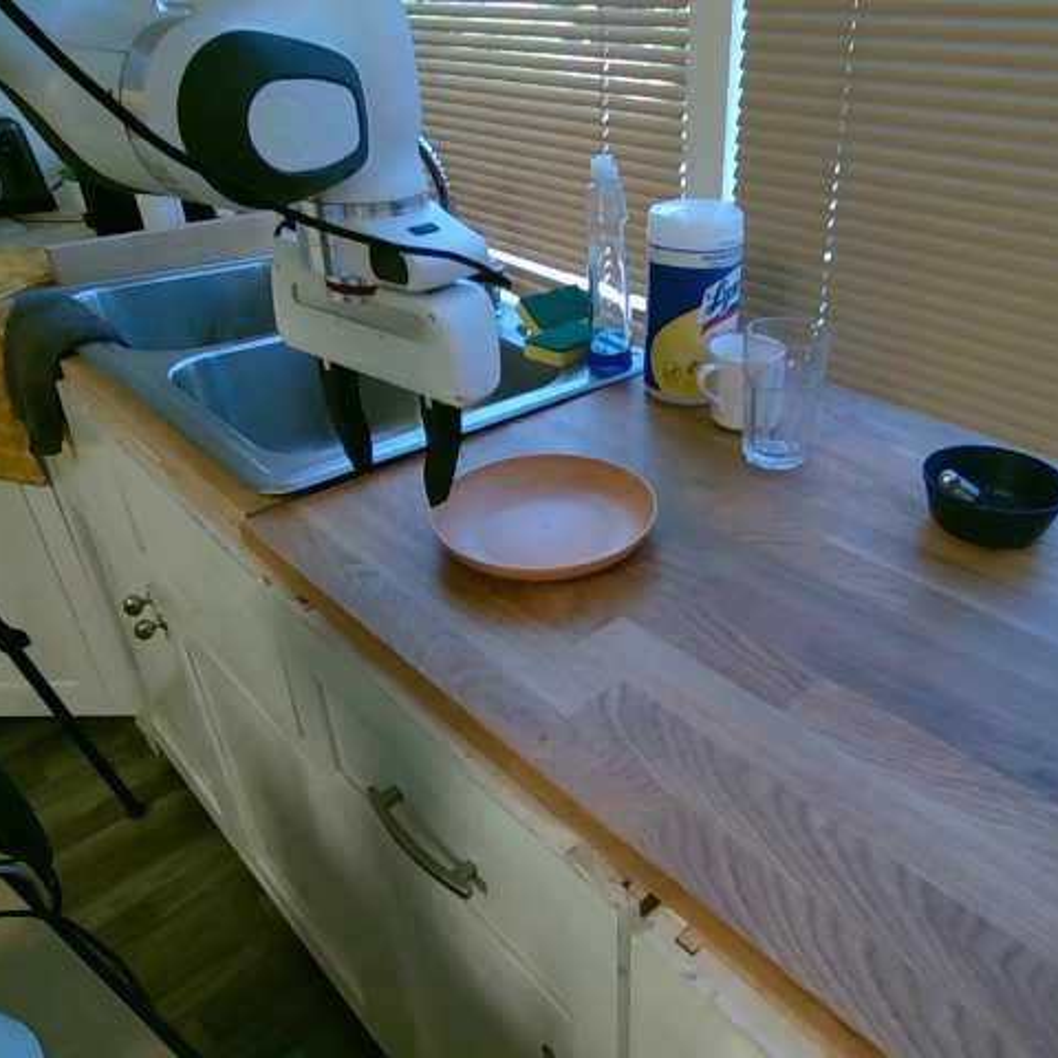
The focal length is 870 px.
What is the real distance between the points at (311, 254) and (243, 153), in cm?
11.9
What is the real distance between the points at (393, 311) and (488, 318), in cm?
6.7
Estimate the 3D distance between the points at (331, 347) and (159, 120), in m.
0.208
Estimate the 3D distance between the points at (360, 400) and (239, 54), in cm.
28.2
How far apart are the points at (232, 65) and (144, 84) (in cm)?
5.0
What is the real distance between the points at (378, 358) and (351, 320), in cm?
3.2
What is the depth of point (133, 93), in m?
0.435
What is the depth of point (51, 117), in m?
0.470
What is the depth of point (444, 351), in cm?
55.7
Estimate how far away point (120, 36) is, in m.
0.446
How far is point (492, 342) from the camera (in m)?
0.568
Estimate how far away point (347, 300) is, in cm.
59.8
